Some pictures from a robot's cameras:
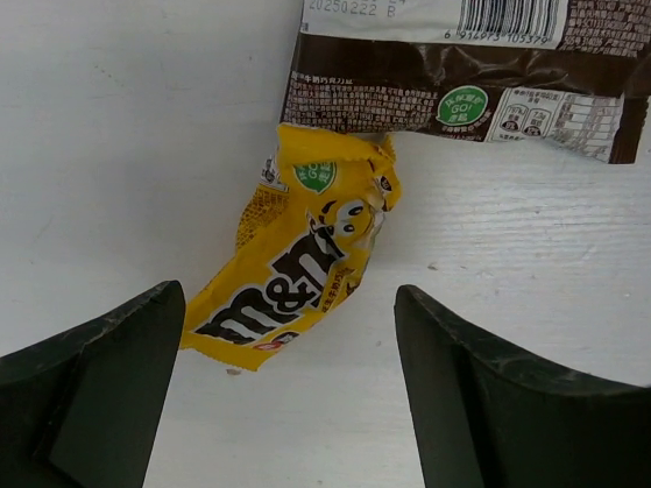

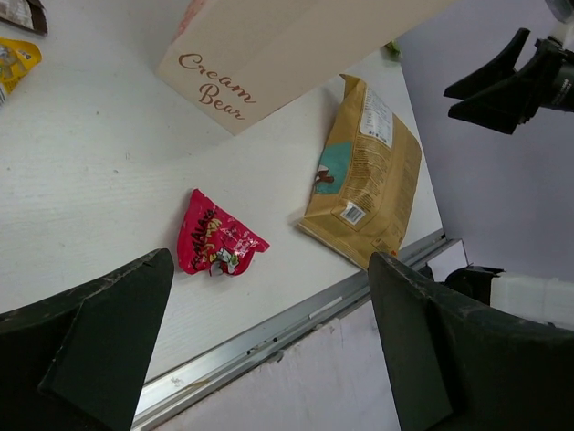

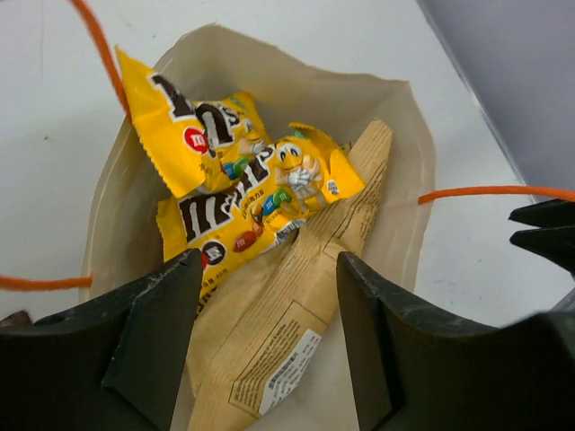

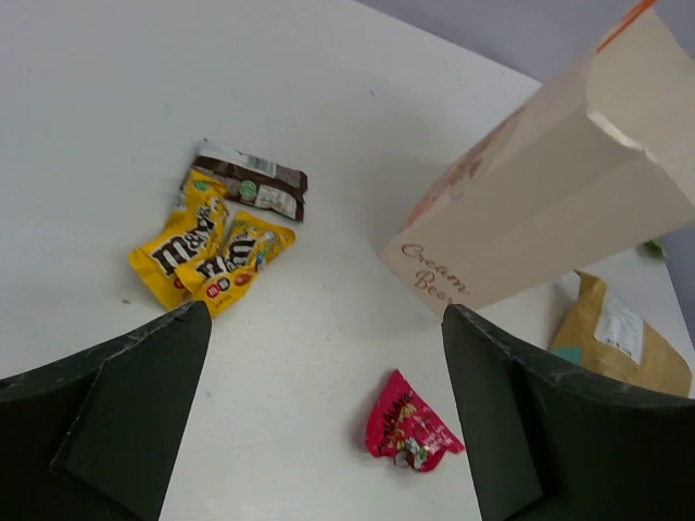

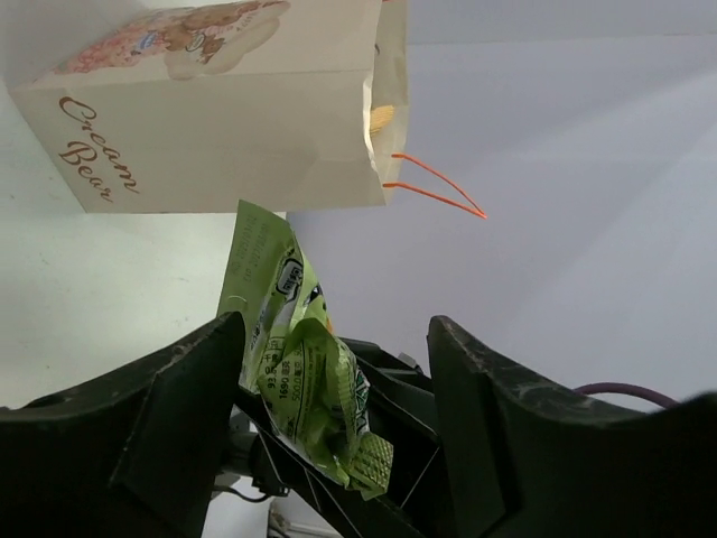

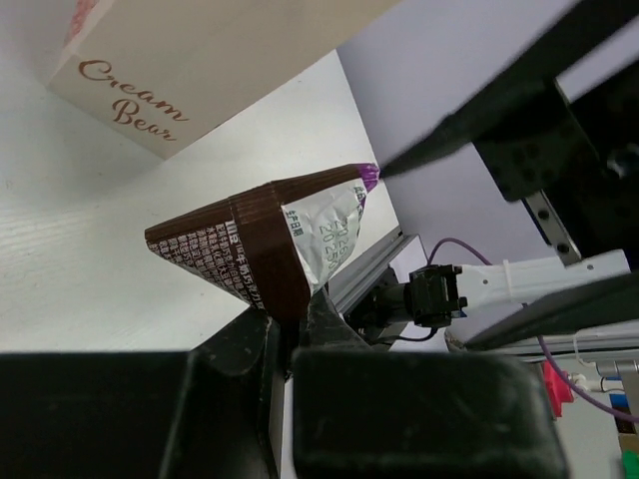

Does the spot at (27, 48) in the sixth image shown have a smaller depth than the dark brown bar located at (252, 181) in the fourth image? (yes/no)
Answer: Yes.
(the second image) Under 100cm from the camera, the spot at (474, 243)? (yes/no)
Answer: Yes.
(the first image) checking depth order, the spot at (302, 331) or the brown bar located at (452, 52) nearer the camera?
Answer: brown bar located at (452, 52)
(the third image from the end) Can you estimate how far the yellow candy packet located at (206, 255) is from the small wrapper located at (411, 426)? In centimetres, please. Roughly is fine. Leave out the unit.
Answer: 25
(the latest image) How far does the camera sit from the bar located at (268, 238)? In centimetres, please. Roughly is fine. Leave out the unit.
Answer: 11
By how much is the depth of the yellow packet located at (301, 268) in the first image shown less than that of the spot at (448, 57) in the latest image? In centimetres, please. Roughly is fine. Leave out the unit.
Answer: 57
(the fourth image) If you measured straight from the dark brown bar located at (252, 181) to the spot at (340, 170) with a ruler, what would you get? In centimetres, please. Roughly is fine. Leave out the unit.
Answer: 12
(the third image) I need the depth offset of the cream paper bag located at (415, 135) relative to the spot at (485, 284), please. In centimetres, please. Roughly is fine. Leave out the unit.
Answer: -32
